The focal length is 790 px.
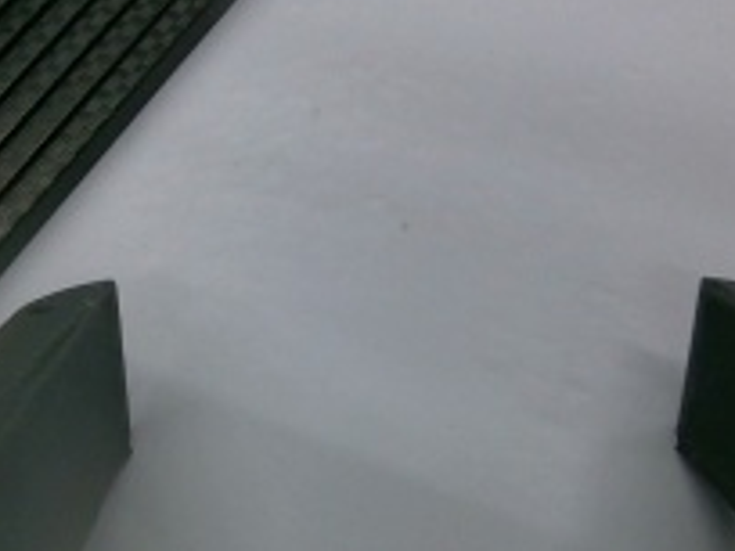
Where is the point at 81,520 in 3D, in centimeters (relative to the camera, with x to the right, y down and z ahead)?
(-2.9, 2.5, 7.9)

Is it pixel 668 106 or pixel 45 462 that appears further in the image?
pixel 668 106

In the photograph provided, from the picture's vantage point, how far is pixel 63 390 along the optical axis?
0.073 meters

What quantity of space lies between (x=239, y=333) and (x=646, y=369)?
5.7cm

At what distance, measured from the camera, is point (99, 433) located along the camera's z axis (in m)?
0.083

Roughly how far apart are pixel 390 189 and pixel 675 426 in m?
0.053

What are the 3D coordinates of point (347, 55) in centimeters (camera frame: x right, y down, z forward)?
(-0.4, -3.8, 13.6)

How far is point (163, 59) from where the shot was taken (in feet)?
0.427

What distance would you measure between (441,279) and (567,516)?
0.037 meters

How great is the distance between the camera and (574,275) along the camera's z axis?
0.117m

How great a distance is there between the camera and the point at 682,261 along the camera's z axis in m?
0.119

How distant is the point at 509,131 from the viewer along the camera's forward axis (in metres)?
0.129

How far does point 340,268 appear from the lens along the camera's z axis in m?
0.116

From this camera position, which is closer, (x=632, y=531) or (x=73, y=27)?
(x=632, y=531)

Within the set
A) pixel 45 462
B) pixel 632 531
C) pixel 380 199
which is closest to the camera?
pixel 45 462

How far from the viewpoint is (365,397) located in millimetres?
107

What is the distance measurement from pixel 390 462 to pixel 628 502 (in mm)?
31

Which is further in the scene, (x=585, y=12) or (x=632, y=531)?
(x=585, y=12)

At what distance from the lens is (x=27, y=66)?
0.420 ft

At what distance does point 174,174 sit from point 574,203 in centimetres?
6.3

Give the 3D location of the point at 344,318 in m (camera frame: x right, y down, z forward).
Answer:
(-0.003, 0.006, 0.113)

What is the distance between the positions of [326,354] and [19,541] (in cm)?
5.2

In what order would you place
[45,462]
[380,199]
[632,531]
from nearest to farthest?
[45,462] < [632,531] < [380,199]
